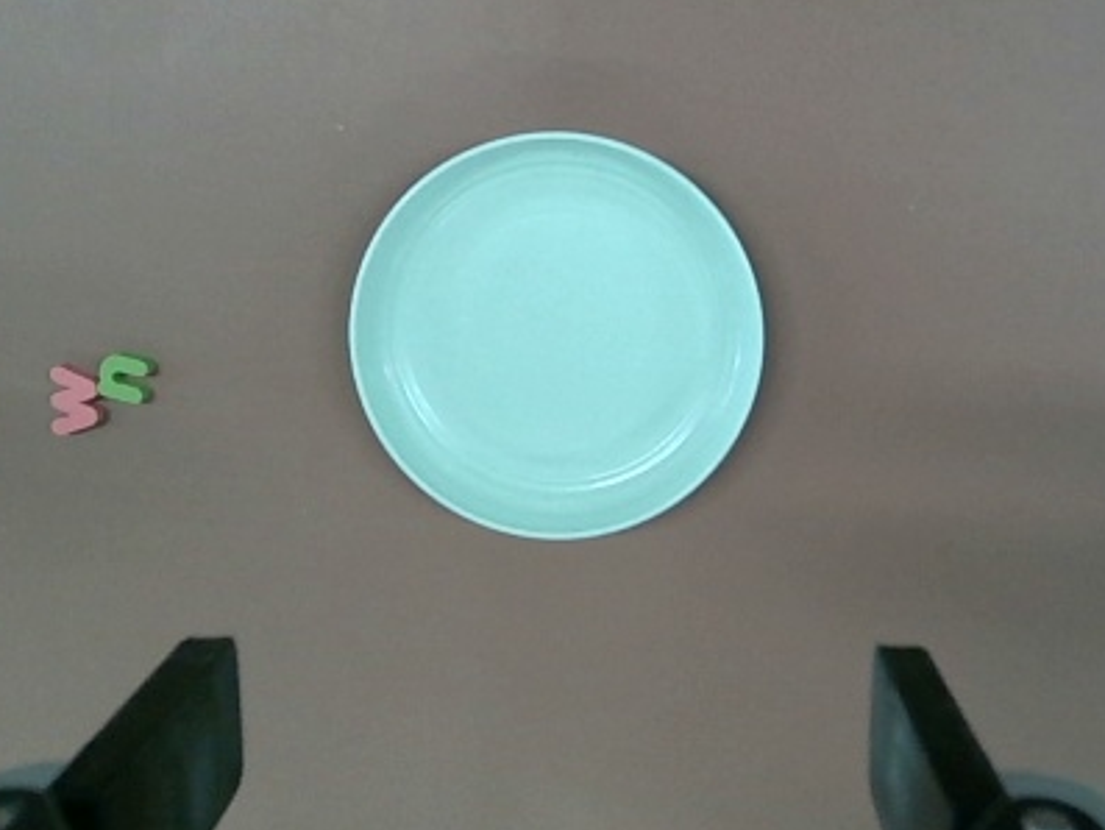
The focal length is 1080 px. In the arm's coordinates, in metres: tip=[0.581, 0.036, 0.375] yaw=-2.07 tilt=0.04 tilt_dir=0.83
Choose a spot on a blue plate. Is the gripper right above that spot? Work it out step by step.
Blue plate: at (558, 327)
Spot straight below the gripper: (636, 318)
Error right in the picture ≈ -0.040 m
Error up in the picture ≈ -0.005 m
Picture right, in the arm's axes = (cos(yaw), sin(yaw)) = (cos(-2.07), sin(-2.07)) = (-0.479, -0.878)
Picture up, in the arm's axes = (-sin(yaw), cos(yaw)) = (0.878, -0.479)
Move = error right · picture right + error up · picture up = -0.040 · (-0.479, -0.878) + (-0.005) · (0.878, -0.479) = (0.015, 0.038) m
Target = tip + move = (0.581, 0.036) + (0.015, 0.038) = (0.596, 0.074) m
Length of the move = √(0.015² + 0.038²) = 0.041 m
Lined up (within 0.02 m)? 0.041 ≥ 0.02, so no
